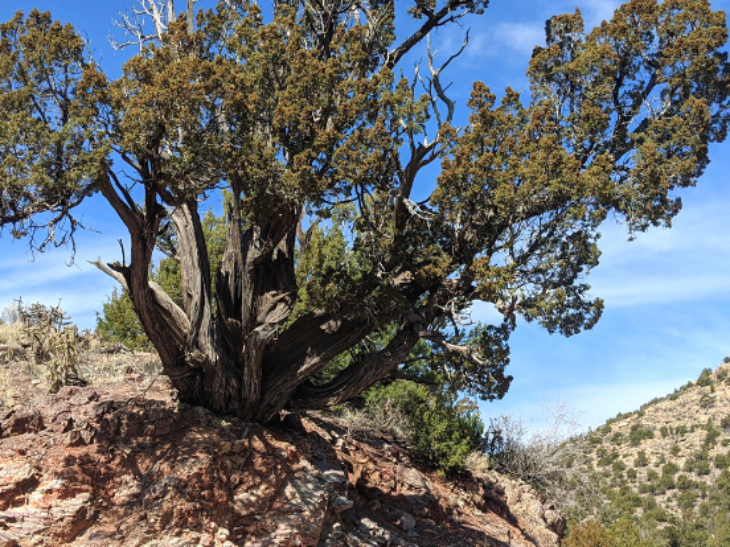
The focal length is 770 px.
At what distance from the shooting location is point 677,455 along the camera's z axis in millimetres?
53246

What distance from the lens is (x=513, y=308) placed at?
1046 centimetres

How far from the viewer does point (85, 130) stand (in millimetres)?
9551

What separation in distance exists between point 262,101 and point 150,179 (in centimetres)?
177

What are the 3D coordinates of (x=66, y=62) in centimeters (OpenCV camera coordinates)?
(-394, -279, 996)

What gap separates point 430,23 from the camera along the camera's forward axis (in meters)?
12.5

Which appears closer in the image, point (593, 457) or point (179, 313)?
point (179, 313)

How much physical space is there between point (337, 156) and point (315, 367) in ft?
11.0

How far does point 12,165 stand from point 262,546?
5.83 metres

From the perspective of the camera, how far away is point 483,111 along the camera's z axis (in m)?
10.5

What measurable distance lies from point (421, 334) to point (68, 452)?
4.99m

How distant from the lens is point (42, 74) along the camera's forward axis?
994 centimetres

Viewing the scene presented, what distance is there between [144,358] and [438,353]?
7.21 m

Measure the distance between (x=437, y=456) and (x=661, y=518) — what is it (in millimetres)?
33383

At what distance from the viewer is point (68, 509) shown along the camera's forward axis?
947cm

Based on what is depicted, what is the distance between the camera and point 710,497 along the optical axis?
153 feet

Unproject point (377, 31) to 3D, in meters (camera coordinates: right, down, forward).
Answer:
(0.19, -3.79, 11.88)

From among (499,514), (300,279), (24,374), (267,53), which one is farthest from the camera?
(300,279)

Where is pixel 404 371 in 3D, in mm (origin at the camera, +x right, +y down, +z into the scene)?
(628, 1591, 12653)

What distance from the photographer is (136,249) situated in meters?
10.2

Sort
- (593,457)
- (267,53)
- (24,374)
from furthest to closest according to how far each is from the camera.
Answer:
(593,457) > (24,374) > (267,53)

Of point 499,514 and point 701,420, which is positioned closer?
point 499,514

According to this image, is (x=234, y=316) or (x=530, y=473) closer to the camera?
(x=234, y=316)
